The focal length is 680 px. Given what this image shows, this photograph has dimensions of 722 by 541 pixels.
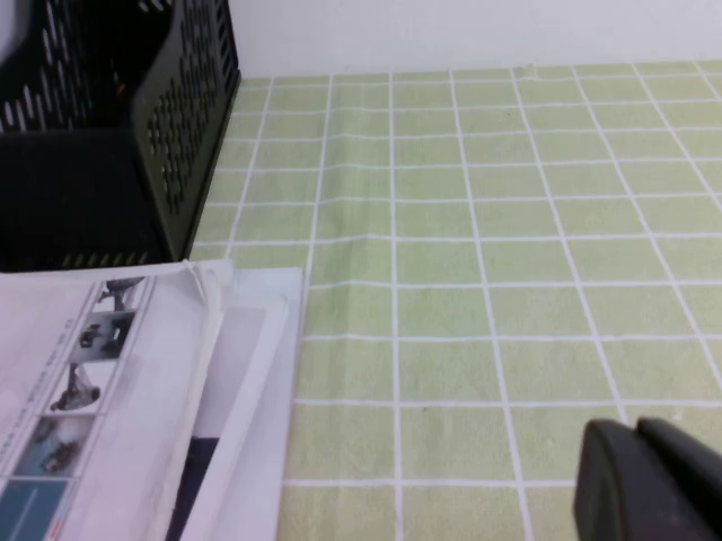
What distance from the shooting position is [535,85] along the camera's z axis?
54.2cm

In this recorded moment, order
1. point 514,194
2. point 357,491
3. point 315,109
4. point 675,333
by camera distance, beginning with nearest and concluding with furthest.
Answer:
point 357,491 < point 675,333 < point 514,194 < point 315,109

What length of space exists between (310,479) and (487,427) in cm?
8.1

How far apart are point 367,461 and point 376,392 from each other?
3.7cm

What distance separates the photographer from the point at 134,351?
0.838 feet

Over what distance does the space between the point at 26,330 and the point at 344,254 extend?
0.177 meters

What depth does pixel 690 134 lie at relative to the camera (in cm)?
47.8

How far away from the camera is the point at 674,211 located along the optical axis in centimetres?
41.5

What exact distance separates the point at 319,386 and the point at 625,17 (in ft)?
1.342

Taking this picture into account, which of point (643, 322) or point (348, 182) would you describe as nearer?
point (643, 322)

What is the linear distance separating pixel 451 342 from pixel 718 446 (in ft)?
0.402

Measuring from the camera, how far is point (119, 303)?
0.947 ft

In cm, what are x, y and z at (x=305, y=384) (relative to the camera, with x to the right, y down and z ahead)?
(-2.2, 5.0, 31.9)

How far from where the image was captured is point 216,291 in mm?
295

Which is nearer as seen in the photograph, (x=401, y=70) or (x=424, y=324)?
(x=424, y=324)

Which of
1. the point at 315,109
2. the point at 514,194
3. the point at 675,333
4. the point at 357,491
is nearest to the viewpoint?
the point at 357,491

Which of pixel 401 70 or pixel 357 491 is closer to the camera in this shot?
pixel 357 491

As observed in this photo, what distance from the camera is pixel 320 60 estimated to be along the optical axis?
0.563 m

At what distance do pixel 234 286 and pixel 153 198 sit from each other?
58 mm

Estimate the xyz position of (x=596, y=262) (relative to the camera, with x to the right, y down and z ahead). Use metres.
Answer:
(0.136, -0.009, 0.382)

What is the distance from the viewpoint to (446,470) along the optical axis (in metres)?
0.285

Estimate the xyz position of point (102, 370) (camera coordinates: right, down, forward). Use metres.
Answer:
(-0.096, 0.035, 0.263)

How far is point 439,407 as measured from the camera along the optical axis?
1.015 ft
